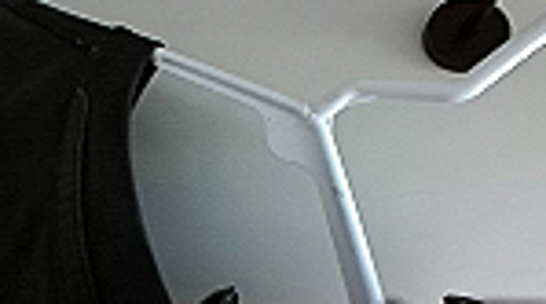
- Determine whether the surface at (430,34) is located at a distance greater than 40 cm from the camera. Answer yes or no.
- no
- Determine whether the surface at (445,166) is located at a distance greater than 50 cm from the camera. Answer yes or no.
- no
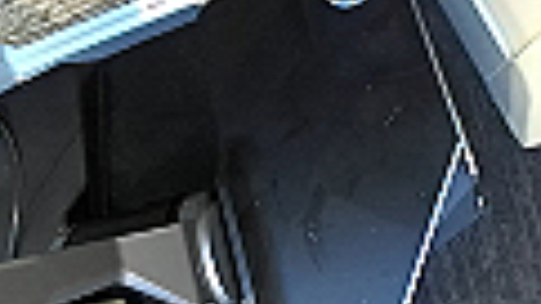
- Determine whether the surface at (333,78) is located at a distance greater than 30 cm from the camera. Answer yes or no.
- yes
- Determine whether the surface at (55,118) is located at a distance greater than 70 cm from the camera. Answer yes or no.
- no
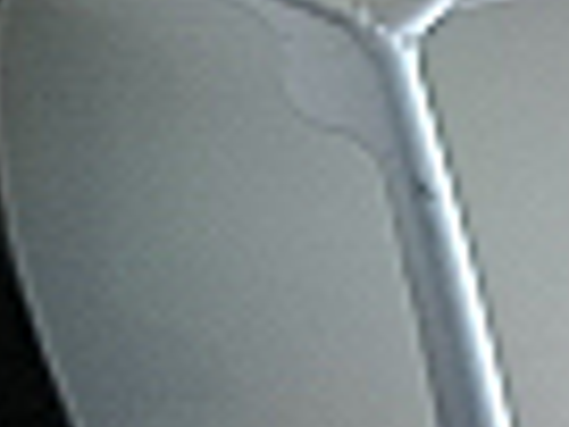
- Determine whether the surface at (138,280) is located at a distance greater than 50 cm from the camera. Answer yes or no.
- no
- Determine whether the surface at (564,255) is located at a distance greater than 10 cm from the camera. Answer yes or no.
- yes
